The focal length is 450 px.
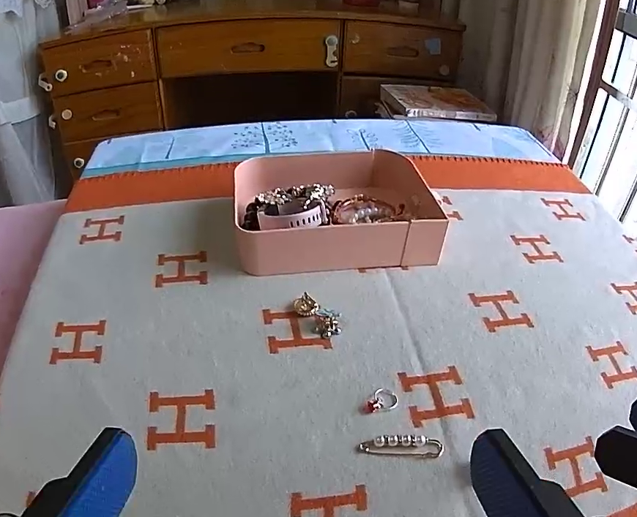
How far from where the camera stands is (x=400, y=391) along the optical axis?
0.295m

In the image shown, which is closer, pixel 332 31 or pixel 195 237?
pixel 195 237

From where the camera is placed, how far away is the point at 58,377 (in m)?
0.288

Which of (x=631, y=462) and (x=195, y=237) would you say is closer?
(x=631, y=462)

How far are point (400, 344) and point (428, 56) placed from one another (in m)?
1.073

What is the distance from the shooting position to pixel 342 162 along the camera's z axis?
0.462 meters

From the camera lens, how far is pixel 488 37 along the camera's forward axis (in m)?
1.051

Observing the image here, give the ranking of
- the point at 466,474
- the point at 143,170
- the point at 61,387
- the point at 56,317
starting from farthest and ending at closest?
the point at 143,170, the point at 56,317, the point at 61,387, the point at 466,474

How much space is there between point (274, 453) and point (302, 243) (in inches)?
6.62

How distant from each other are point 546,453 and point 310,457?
0.530 ft

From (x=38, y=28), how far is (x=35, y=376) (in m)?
1.304

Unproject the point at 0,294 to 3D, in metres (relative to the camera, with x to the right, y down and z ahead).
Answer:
(-0.449, 0.038, 0.522)

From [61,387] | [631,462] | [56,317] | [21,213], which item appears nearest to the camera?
[631,462]

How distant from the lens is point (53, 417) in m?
0.263

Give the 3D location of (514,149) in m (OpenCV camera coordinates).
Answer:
(0.286, -0.166, 0.607)

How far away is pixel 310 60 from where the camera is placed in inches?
44.95

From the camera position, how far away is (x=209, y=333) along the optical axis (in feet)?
1.079

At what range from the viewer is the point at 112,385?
0.287 m

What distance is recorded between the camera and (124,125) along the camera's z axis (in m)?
1.195

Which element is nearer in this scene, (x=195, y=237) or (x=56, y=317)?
(x=56, y=317)

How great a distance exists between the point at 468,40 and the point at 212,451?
1.258 m

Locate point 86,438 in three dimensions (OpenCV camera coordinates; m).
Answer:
(-0.155, 0.116, 0.253)

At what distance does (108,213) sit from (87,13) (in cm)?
121.5
